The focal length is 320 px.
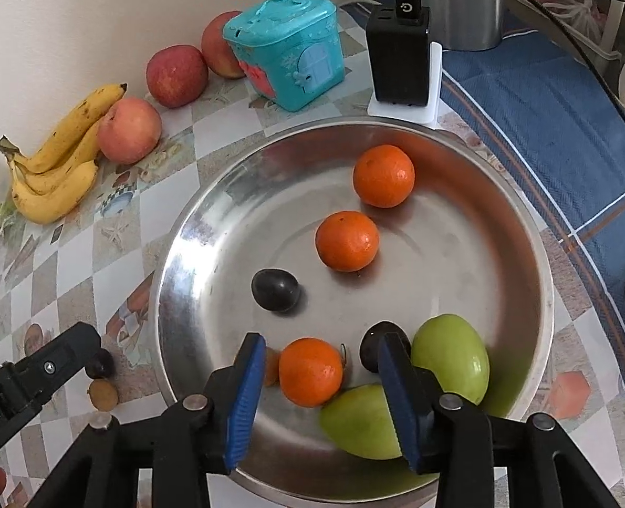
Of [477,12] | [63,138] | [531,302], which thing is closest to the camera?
[531,302]

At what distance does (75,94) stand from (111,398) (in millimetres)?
392

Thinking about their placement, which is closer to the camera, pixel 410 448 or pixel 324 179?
pixel 410 448

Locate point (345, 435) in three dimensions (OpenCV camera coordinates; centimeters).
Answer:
(1.5, 8.6, 13.5)

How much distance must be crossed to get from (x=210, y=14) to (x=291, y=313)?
373mm

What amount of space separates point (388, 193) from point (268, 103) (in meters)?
0.17

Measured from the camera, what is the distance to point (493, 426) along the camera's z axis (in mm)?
67

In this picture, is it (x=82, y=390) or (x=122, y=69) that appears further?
(x=122, y=69)

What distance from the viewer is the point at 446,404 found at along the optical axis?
2.81 inches

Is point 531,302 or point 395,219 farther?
point 395,219

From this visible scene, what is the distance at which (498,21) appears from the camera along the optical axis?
0.757 ft

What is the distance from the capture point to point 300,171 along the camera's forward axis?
0.23 m

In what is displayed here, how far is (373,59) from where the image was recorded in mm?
174

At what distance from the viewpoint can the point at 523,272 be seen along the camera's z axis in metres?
0.15

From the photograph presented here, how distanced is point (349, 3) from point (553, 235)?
38.3cm

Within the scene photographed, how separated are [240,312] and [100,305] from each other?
14.5 cm

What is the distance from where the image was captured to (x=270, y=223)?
22.4 centimetres

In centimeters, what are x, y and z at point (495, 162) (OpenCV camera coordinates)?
(13.3, -6.7, 20.2)

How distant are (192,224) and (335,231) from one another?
100 mm

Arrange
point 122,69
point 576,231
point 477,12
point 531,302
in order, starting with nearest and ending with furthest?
point 531,302
point 576,231
point 477,12
point 122,69

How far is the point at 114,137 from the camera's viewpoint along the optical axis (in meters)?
0.26

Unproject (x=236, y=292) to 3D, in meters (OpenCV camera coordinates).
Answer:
(-0.051, 0.026, 0.211)

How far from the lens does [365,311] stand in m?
0.19
